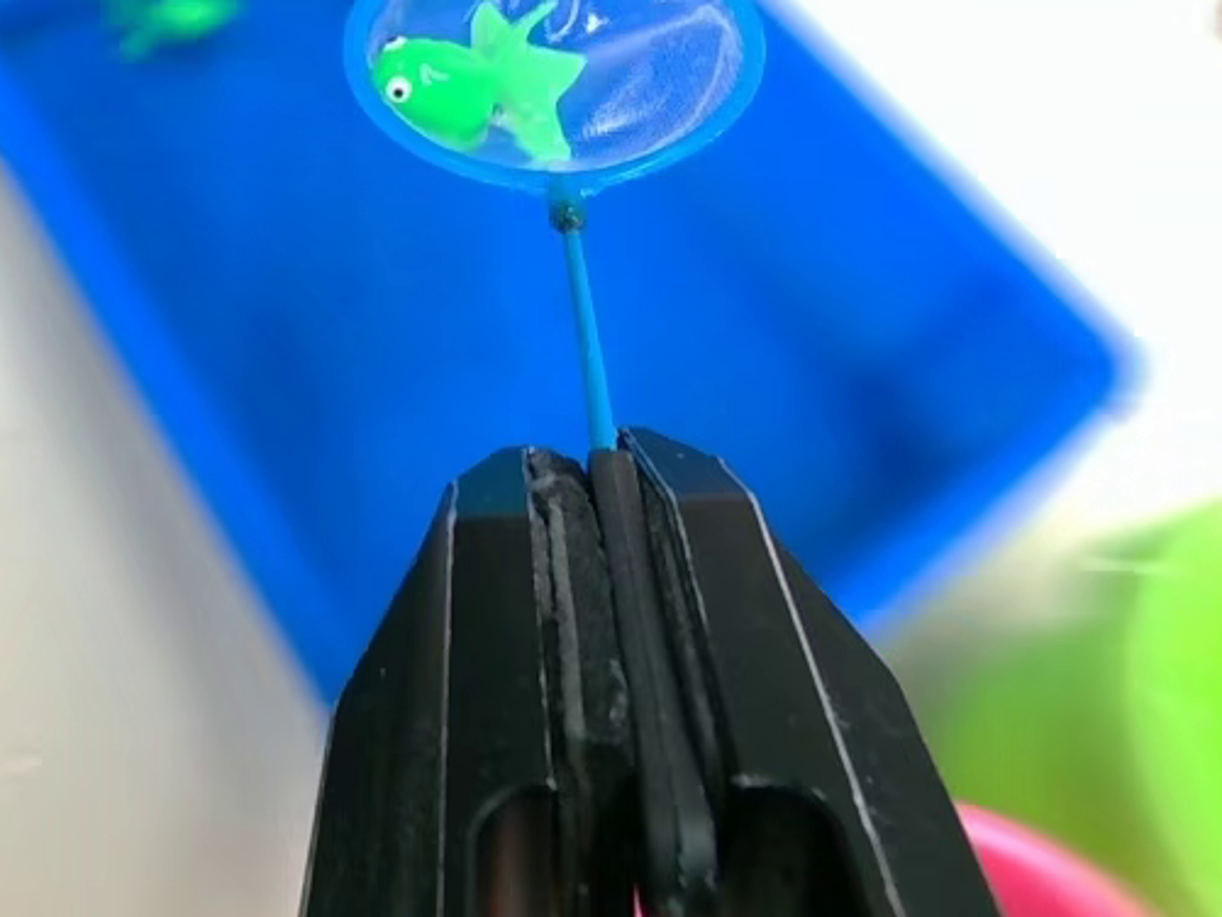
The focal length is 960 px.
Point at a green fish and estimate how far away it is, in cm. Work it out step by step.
Position in the image: (452, 89)
Endpoints: (379, 55), (570, 85)
Apparent size = √((570 - 379)² + (85 - 55)²) = 193 px
Real size ≈ 3.6 cm
Depth = focal length · real size / apparent size = 960 · 3.6 / 193 = 17.9 cm
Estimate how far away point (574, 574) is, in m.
0.07
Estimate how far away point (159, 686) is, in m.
0.21
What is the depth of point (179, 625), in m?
0.22
